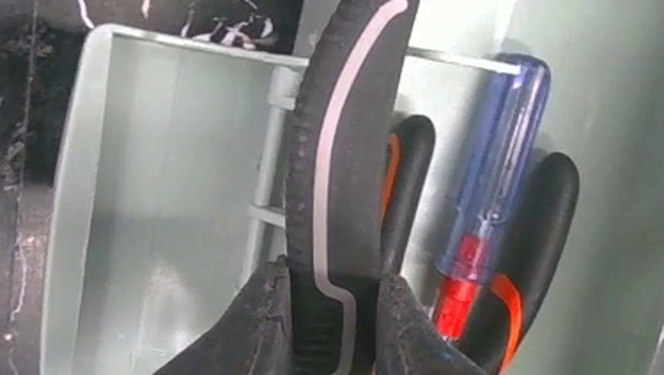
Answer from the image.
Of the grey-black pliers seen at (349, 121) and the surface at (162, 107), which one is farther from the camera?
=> the surface at (162, 107)
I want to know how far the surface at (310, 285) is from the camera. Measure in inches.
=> about 5.2 in
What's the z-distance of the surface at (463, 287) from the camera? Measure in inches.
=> about 10.9 in
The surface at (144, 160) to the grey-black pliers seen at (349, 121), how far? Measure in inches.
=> about 2.2 in
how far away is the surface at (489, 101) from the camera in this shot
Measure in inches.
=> about 10.7 in
